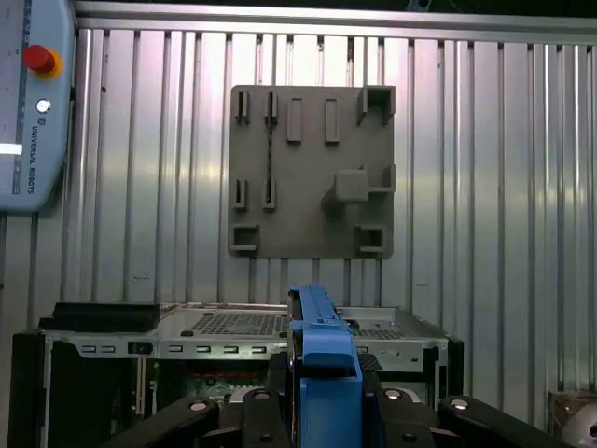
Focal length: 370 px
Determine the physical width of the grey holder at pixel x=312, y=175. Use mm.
202 mm
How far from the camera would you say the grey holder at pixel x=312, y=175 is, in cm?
46.6 cm
